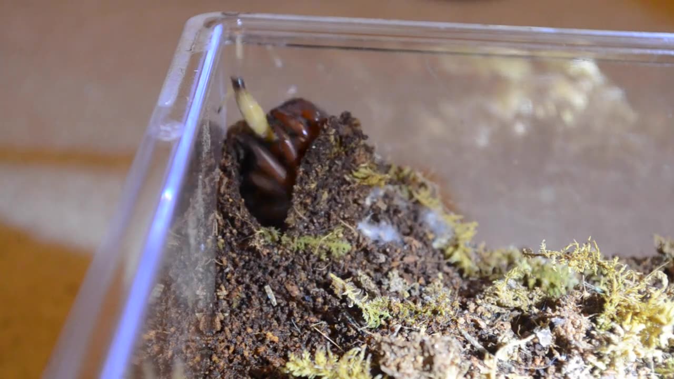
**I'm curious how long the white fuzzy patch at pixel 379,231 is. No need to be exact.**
11mm.

